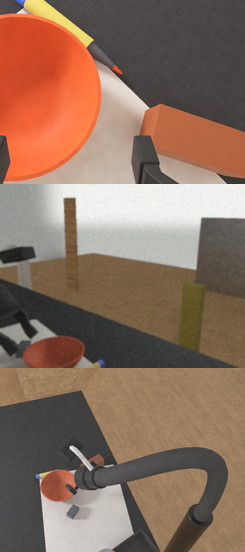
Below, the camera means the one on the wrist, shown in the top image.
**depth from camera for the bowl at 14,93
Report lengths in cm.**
approximately 22.5 cm

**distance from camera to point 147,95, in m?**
approximately 0.263 m

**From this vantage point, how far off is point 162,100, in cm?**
approximately 26.6 cm

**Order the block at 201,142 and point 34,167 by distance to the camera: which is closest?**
point 34,167

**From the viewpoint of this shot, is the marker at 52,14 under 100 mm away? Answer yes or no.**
no

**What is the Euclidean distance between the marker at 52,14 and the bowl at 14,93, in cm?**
approximately 8.1 cm

